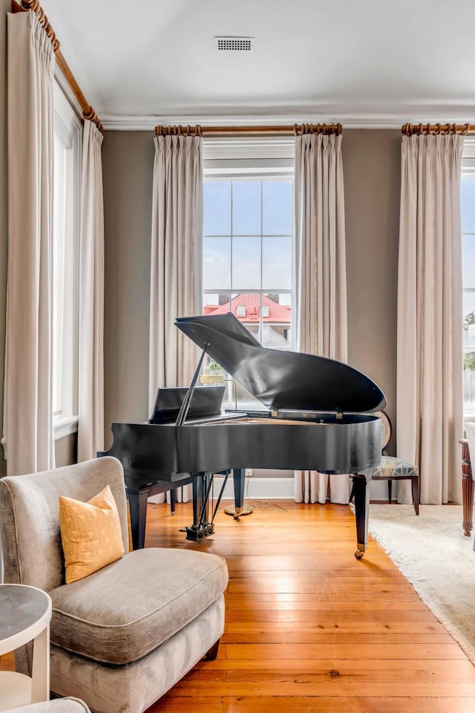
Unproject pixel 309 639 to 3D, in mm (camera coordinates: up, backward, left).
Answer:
(-1249, -2154, -319)

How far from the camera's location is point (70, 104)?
12.2ft

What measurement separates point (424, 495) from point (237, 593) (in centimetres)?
233

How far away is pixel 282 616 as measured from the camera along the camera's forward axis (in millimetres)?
2350

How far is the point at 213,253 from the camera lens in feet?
15.1

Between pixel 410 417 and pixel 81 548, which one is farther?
pixel 410 417

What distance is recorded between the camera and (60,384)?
3.77 m

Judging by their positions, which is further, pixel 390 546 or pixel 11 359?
pixel 390 546

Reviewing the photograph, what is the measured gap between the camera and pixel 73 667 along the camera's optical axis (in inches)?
63.6

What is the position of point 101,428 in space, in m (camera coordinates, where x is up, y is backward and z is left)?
(-0.61, -4.15, 1.16)

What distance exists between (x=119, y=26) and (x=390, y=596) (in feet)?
12.7

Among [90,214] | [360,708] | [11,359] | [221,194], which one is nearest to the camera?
[360,708]

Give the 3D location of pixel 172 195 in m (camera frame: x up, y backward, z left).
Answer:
(1.43, -4.35, 0.58)

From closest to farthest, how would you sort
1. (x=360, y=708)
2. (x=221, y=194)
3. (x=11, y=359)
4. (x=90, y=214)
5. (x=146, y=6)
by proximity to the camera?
(x=360, y=708) < (x=11, y=359) < (x=146, y=6) < (x=90, y=214) < (x=221, y=194)

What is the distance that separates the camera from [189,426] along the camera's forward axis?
2.66m

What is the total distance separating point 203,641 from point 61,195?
3.22 meters

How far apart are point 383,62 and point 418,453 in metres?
3.18

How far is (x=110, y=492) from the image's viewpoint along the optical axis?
208cm

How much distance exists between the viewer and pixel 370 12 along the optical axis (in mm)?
3141

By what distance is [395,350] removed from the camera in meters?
4.43

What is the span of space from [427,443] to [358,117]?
2956 mm

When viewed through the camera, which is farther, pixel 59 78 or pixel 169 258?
pixel 169 258

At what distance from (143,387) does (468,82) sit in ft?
12.2
